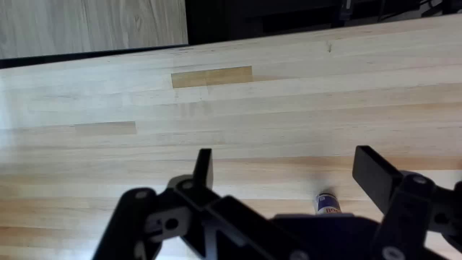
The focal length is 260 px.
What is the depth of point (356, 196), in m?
0.574
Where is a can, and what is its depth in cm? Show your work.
Location: (326, 201)
Opposite edges: (314, 203), (338, 202)
Apparent span = √((338 − 314)² + (203 − 202)²) = 24 px
True span ≈ 4.9 cm
Depth = focal length × true span ÷ apparent span = 260 × 4.9 ÷ 24 = 53.1 cm
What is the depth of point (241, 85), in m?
0.580
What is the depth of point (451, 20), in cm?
47.3
